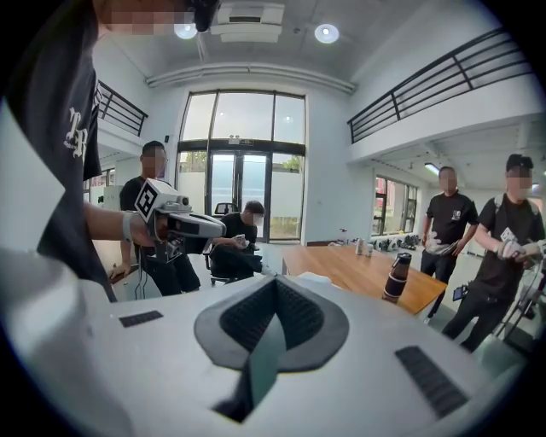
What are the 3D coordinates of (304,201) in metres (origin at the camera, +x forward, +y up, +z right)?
(3.453, 0.330, 0.799)

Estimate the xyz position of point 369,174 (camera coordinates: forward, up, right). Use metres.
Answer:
(3.428, 1.239, 2.985)

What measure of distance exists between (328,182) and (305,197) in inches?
29.18

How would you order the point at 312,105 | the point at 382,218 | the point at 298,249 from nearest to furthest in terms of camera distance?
1. the point at 298,249
2. the point at 312,105
3. the point at 382,218

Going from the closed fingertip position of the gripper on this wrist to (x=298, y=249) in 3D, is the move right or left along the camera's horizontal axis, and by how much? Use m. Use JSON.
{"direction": "right", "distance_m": 0.232}

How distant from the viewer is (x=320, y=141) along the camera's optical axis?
3.131 m

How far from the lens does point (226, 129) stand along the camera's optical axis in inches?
120.43

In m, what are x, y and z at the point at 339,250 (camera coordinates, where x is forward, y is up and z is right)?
(1.192, -0.368, 0.655)

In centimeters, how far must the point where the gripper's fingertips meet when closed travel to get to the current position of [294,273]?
76.9

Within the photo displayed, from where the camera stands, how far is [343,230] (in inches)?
130.26

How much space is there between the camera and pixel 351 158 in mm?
3055

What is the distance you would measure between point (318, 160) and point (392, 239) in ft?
12.457

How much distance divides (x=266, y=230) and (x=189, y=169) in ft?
8.970

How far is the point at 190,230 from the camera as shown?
199 millimetres

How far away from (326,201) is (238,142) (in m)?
2.824

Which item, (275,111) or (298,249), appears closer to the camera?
(298,249)

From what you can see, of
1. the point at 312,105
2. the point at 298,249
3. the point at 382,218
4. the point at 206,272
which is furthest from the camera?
the point at 382,218

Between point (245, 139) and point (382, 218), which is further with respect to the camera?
point (382, 218)

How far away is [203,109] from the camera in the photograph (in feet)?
9.457

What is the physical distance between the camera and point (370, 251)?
1010 millimetres

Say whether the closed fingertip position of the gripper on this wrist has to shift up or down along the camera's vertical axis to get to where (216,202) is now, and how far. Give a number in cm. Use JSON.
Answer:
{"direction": "up", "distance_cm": 35.2}

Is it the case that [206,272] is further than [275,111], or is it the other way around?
[275,111]

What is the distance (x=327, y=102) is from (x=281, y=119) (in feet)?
5.003

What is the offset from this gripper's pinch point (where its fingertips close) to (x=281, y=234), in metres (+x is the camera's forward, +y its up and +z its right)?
(3.515, -0.525, 0.186)

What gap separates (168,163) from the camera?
2.664 meters

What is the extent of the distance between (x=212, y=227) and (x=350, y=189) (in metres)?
3.963

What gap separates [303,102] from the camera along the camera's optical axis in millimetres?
3225
